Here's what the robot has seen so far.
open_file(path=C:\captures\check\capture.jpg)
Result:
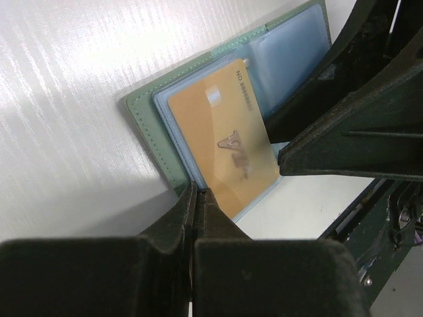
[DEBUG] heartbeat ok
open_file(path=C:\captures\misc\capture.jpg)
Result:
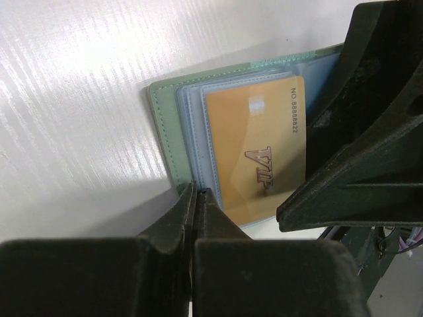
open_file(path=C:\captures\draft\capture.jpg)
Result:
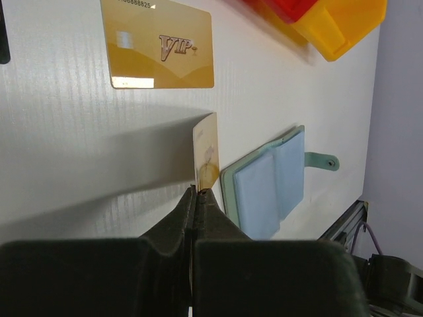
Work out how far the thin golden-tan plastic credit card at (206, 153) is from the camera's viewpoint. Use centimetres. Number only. 19.1
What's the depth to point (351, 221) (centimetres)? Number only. 64.0
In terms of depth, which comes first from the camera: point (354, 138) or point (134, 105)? point (134, 105)
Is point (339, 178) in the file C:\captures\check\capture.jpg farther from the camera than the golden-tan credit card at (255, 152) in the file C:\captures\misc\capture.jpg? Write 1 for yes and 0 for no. 1
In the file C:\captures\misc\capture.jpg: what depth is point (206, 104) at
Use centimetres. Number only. 13.1
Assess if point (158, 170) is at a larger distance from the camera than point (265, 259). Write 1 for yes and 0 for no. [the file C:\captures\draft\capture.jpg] 1
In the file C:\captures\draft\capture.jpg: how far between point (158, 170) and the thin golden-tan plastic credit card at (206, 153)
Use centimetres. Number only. 3.9
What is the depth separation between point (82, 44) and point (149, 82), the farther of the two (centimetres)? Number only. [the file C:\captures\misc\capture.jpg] 2.0
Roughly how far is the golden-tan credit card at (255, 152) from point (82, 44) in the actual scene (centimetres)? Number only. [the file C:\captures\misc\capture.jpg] 9.8
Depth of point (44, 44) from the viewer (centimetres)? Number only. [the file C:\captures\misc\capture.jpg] 10.4
